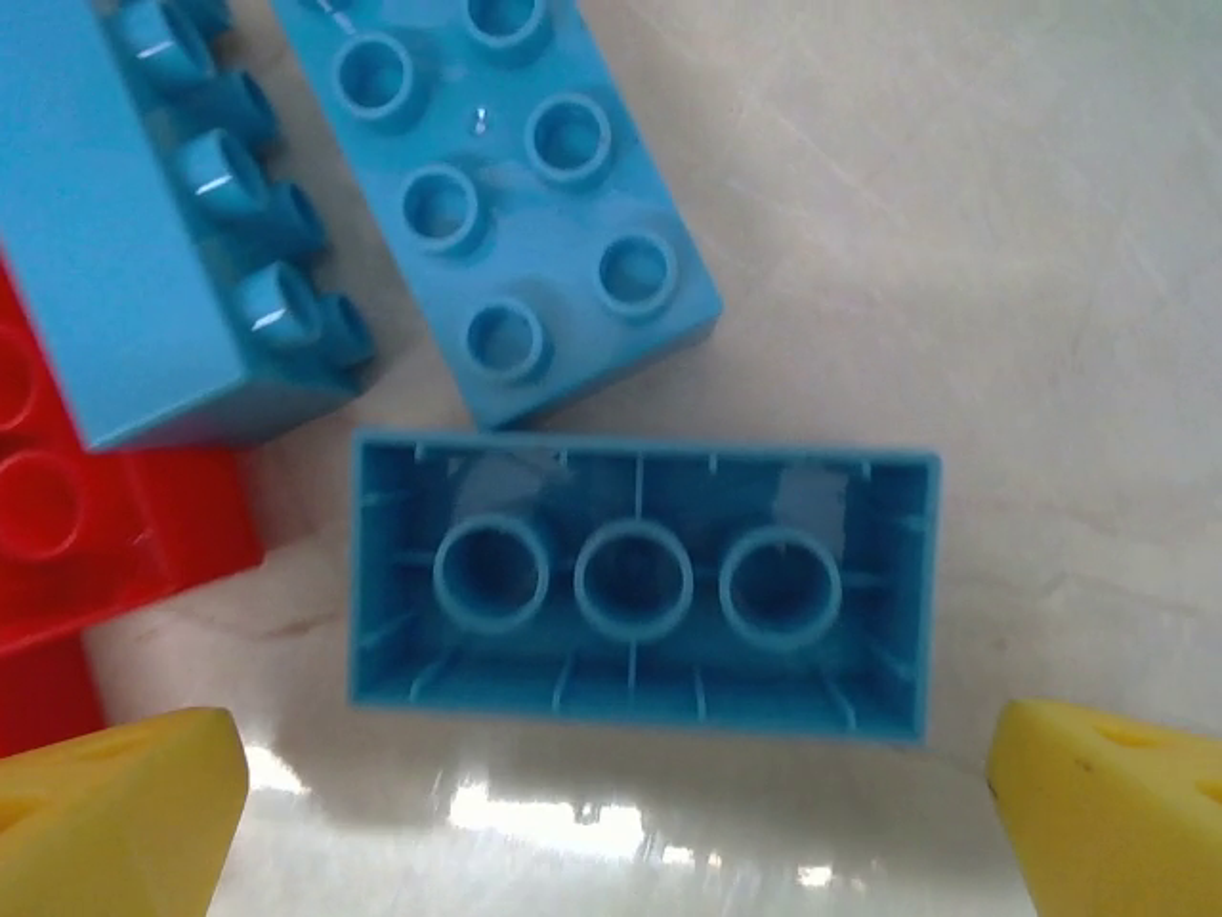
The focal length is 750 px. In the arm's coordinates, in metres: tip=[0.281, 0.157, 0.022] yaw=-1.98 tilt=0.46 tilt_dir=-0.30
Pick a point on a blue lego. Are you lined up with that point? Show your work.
Blue lego: pixel (684, 600)
Spot straight below the gripper: (618, 708)
Gap right in the picture ≈ 0.009 m
Gap up in the picture ≈ 0.019 m
Picture right, in the arm's axes = (cos(yaw), sin(yaw)) = (cos(-1.98), sin(-1.98)) = (-0.398, -0.917)
Picture up, in the arm's axes = (-sin(yaw), cos(yaw)) = (0.917, -0.398)
Move = gap right × picture right + gap up × picture up = 0.009 × (-0.398, -0.917) + 0.019 × (0.917, -0.398) = (0.014, -0.016) m
New position = tip + move = (0.281, 0.157) + (0.014, -0.016) = (0.295, 0.141) m
Distance to move = √(0.014² + (-0.016)²) = 0.021 m
Lined up (within 0.02 m)? 0.021 ≥ 0.02, so no
